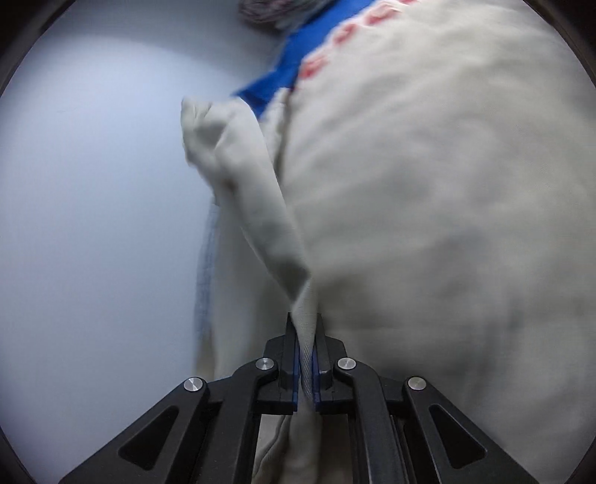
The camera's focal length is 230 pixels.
Q1. What's the length of the vector from the jacket at 428,208 to point 471,174?
A1. 0.8 inches

Q2. depth check: point 268,222 vs the jacket at 428,208, which is farther
A2. point 268,222

Q3. Would point 152,238 be farther from the viewpoint than point 471,174? Yes or no?
A3. yes

Q4. Distance of point 186,184 from camera < 10 inches? Yes or no?
A4. no

Q5. I need the actual distance from point 152,238 to point 268,222, not the on-screen one.
A5. 12.8 inches

Q6. How far off is point 342,366 from whoever took this picture?
A6. 2.9 inches

Q7. Range to point 140,344?
A7. 11.1 inches

